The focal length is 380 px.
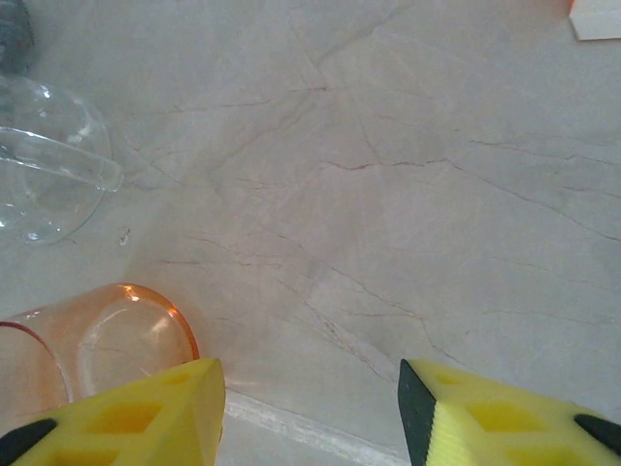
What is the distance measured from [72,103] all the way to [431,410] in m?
0.306

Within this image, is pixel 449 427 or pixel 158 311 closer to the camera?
pixel 449 427

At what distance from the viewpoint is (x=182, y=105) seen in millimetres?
250

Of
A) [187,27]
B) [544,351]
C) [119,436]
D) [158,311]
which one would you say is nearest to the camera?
[119,436]

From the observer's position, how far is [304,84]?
9.12 inches

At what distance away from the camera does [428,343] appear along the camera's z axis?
19.9 cm

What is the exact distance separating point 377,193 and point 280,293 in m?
0.079

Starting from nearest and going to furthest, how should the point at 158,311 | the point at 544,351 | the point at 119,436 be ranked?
the point at 119,436
the point at 544,351
the point at 158,311

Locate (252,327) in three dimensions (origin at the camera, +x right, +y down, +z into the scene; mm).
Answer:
(-31, 54, 222)

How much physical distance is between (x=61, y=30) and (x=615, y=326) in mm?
397

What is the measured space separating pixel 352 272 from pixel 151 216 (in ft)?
0.442

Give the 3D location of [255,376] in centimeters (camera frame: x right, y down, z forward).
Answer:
(-2.9, 8.2, 21.9)

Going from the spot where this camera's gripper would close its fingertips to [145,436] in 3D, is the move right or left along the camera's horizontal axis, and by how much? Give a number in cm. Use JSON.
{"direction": "left", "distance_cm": 2.7}

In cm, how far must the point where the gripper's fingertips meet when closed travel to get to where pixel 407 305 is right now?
12.3

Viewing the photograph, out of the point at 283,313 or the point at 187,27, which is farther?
the point at 187,27

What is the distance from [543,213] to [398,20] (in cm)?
13.6

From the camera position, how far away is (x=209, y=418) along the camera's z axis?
0.268 feet

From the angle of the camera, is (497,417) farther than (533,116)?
No

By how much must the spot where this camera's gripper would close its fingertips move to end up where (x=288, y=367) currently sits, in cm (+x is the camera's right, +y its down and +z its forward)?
(-1.1, 4.0, 12.2)

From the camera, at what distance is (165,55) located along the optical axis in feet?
0.846

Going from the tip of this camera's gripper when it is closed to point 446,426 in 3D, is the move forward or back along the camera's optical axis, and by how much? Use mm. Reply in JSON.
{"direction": "back", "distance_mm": 30}

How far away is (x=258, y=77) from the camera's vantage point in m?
0.239

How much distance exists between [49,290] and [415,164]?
0.254 meters

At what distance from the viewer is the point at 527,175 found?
197 millimetres

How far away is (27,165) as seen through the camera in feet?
0.904

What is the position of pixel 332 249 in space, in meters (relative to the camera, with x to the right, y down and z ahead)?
(0.015, 0.009, 0.216)

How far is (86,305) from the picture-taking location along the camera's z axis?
0.247 metres
